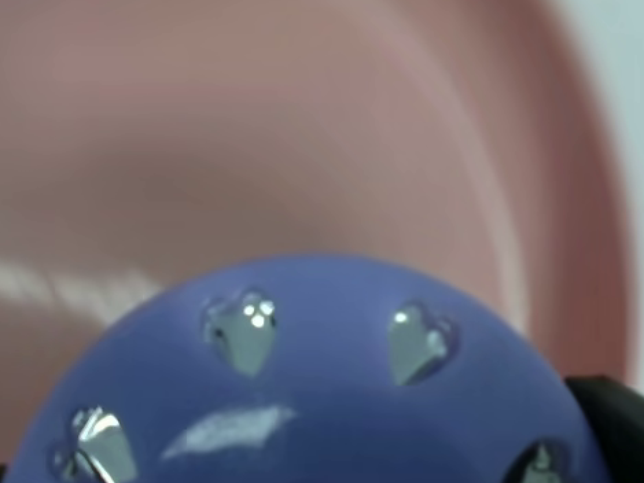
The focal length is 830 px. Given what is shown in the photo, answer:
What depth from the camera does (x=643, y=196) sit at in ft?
0.62

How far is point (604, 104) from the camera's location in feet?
0.62

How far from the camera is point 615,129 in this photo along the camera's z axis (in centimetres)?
18.8

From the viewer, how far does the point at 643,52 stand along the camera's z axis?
19.2 centimetres

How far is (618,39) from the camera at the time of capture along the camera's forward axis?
0.19 m
